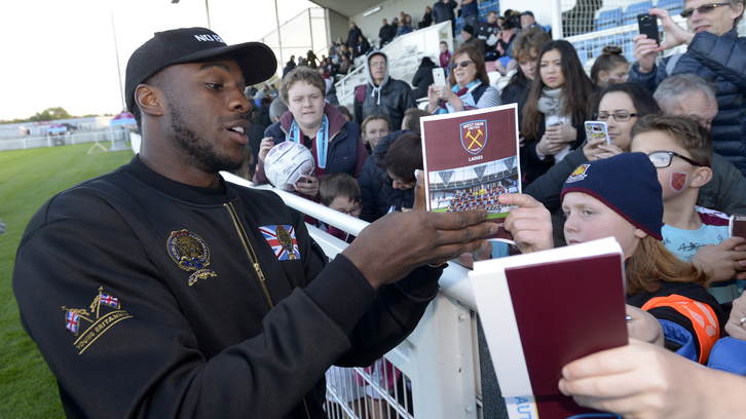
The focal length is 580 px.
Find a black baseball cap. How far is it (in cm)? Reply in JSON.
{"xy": [194, 52], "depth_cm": 109.7}
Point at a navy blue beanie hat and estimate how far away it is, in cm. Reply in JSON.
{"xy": [623, 189], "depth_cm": 112.2}
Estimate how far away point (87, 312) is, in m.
0.816
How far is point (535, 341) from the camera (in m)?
0.639
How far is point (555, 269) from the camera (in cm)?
59.8
